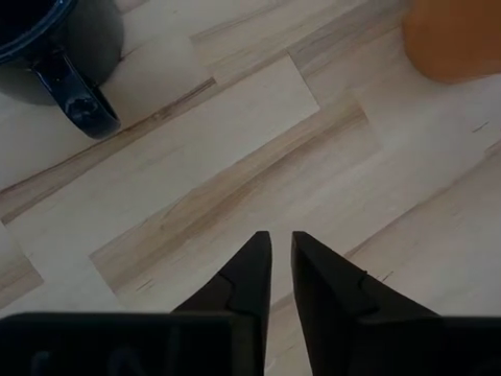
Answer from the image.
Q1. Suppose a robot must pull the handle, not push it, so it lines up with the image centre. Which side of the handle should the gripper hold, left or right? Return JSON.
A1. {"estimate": "right"}

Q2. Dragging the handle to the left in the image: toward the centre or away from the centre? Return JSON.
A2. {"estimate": "away from the centre"}

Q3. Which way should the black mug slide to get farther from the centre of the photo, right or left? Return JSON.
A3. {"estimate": "left"}

